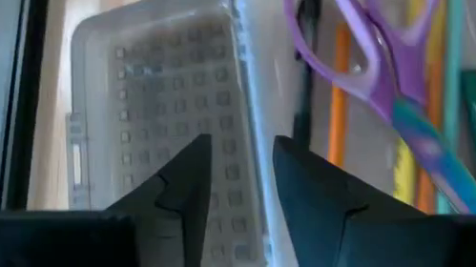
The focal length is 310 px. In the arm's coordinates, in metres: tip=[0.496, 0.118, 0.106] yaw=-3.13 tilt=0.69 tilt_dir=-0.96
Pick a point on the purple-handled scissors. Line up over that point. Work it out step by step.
Purple-handled scissors: at (370, 67)
Going straight down, the gripper lands at: (298, 156)
Gap right in the picture ≈ 0.044 m
Gap up in the picture ≈ 0.044 m
Picture right, in the arm's axes = (cos(yaw), sin(yaw)) = (cos(-3.13), sin(-3.13)) = (-1.000, -0.012)
Picture up, in the arm's axes = (-sin(yaw), cos(yaw)) = (0.012, -1.000)
Move = gap right · picture right + gap up · picture up = 0.044 · (-1.000, -0.012) + 0.044 · (0.012, -1.000) = (-0.043, -0.045) m
Target = tip + move = (0.496, 0.118) + (-0.043, -0.045) = (0.453, 0.073) m
Length of the move = √((-0.043)² + (-0.045)²) = 0.062 m
Already lined up (within 0.02 m)? 0.062 ≥ 0.02, so no
